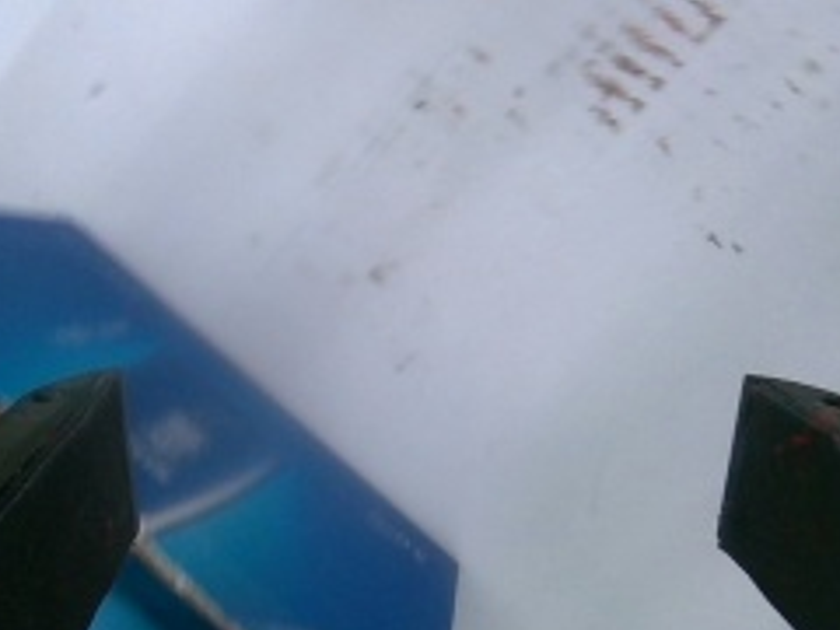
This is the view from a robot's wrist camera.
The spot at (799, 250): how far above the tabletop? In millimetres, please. 0 millimetres
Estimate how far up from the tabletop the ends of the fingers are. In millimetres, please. 231 millimetres
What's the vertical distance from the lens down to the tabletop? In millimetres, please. 342 millimetres
